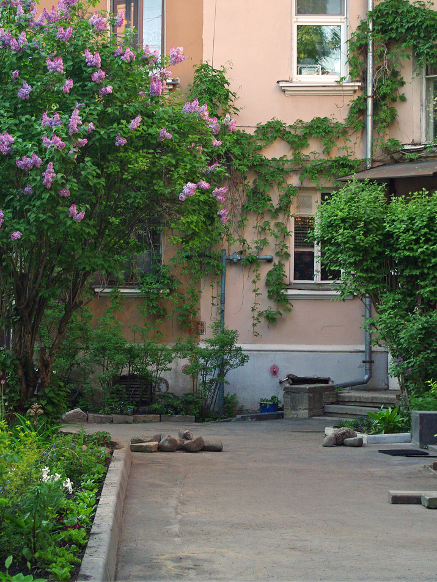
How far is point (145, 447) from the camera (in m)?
10.04
